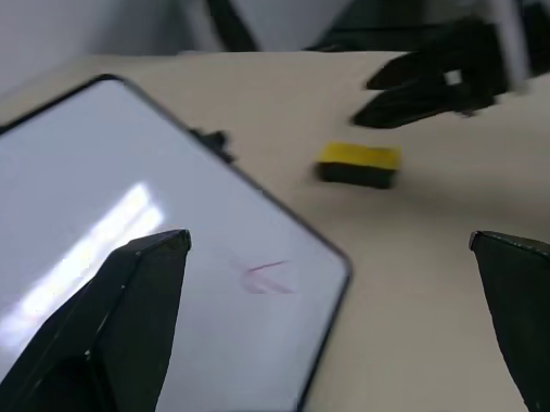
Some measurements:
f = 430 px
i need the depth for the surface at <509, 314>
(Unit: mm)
85 mm

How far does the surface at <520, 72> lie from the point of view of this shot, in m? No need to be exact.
0.26 m

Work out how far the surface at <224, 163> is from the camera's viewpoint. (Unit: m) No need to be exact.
0.27 m

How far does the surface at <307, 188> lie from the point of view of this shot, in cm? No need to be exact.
40 cm

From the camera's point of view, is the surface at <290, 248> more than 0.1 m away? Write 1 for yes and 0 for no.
1

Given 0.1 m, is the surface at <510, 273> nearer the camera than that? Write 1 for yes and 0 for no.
1

